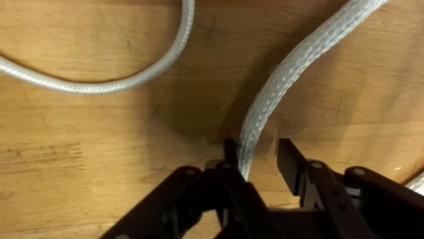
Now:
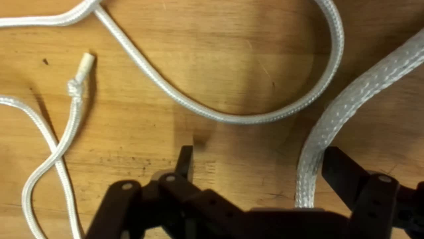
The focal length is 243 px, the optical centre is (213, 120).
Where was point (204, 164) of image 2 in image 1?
[66, 149]
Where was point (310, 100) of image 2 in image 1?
[171, 59]
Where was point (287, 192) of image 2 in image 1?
[170, 164]
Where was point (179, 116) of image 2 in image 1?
[15, 91]
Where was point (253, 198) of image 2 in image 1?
[136, 178]
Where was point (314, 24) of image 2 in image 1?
out of view
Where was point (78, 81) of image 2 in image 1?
out of view
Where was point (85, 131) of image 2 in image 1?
out of view
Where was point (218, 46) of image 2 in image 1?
out of view
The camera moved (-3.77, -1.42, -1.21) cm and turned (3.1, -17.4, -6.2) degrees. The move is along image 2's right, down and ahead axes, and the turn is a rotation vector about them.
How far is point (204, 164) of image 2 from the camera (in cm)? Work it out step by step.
Match in image 1: (66, 149)
Lens distortion: small
Corrected for the turn = (66, 149) rotated by (-3.1, 17.4, 6.2) degrees = (150, 148)
Shift in x = 150 - 204 = -54 px
Pixels from centre = 150 - 213 = -63 px
Depth = (focal length * move right - pixels from centre * move ahead) / shift = (243 * (-3.77) - (-63) * (-1.21)) / (-54) = (-916.11 - 76.23) / (-54) = -992.34 / (-54) = 18.4 cm
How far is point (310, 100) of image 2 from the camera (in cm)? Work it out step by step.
Match in image 1: (171, 59)
Lens distortion: small
Corrected for the turn = (171, 59) rotated by (-3.1, 17.4, 6.2) degrees = (251, 73)
Shift in x = 251 - 310 = -59 px
Pixels from centre = 251 - 213 = 38 px
Depth = (focal length * move right - pixels from centre * move ahead) / shift = (243 * (-3.77) - 38 * (-1.21)) / (-59) = (-916.11 - (-45.98)) / (-59) = -870.13 / (-59) = 14.7 cm
